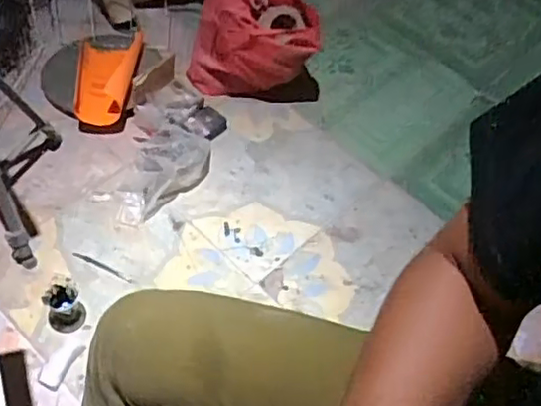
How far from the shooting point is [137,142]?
140.9 cm

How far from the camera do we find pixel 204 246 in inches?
51.89

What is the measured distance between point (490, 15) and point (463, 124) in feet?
1.269

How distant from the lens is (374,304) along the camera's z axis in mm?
1282

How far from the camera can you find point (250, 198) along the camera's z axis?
54.96 inches

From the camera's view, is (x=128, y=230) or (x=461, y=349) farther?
(x=128, y=230)

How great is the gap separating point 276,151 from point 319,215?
0.191 meters

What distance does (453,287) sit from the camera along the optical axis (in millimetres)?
415

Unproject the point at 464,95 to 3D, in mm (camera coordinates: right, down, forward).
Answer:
(436, -241, 1545)

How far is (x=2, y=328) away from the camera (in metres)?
1.161

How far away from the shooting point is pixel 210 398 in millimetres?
531

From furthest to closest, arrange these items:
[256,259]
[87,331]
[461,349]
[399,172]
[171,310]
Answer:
[399,172], [256,259], [87,331], [171,310], [461,349]

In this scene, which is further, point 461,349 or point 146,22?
point 146,22

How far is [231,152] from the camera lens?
1433mm

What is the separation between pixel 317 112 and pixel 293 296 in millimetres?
481

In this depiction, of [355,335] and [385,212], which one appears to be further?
[385,212]

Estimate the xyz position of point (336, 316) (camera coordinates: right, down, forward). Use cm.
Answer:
(12.6, 22.0, 127.6)

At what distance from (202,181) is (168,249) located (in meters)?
0.164

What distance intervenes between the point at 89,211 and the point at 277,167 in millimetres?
419

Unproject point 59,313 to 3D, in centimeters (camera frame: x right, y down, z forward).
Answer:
(-38.5, 20.1, 115.7)

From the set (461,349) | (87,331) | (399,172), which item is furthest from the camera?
(399,172)

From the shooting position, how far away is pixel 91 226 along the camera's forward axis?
4.222 feet

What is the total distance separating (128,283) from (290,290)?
315 mm
